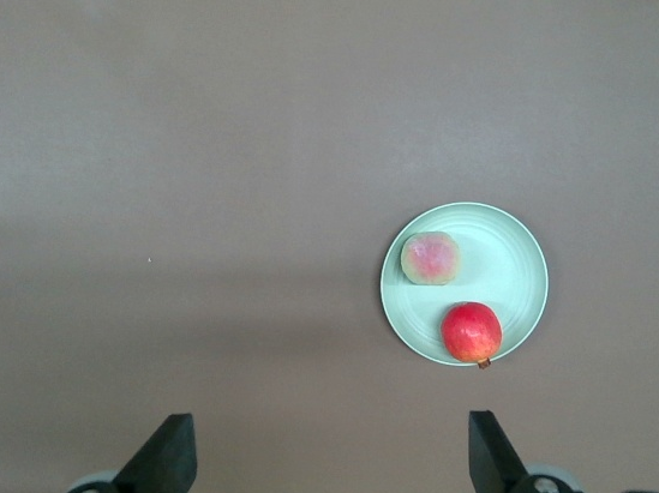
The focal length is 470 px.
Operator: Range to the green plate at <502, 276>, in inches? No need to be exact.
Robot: 25 in
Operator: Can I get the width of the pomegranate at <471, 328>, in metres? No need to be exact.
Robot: 0.08 m
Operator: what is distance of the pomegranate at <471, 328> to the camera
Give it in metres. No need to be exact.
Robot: 0.59 m
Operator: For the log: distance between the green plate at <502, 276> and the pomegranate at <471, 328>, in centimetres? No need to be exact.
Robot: 10 cm
